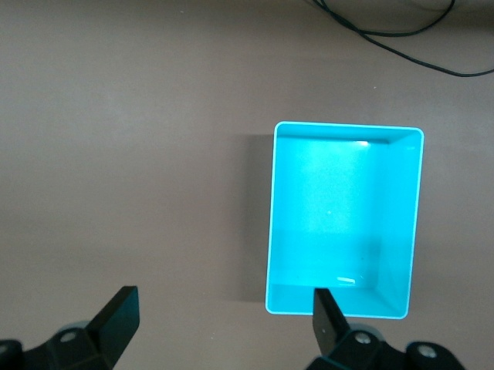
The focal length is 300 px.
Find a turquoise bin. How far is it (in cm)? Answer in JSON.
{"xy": [347, 179], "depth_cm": 58.2}
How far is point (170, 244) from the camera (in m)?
0.60
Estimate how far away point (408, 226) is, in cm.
49.2
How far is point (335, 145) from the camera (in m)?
0.58
